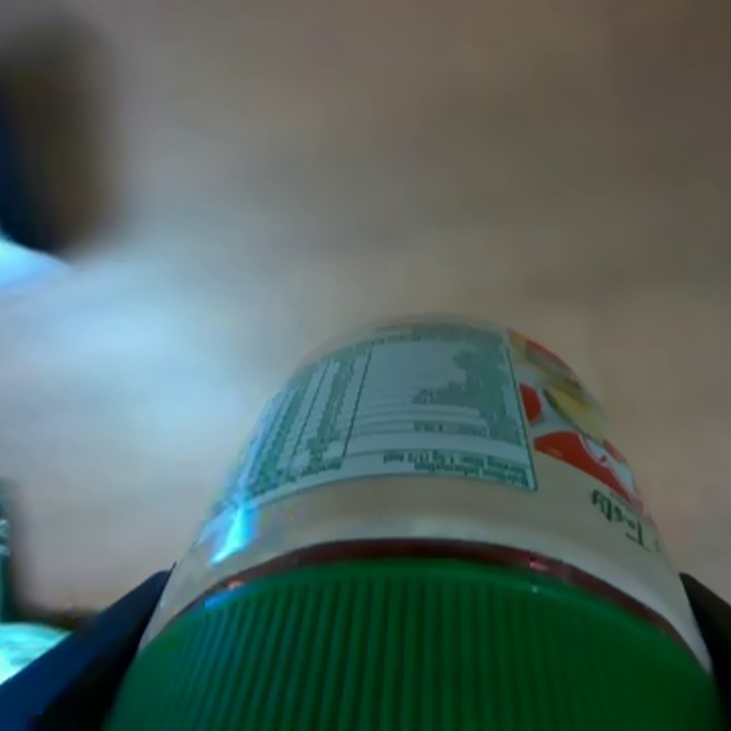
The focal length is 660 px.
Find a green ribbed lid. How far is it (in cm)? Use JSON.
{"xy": [394, 642], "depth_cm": 5.5}
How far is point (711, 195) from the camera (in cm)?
26.5
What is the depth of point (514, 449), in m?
0.076
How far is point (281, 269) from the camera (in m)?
0.306
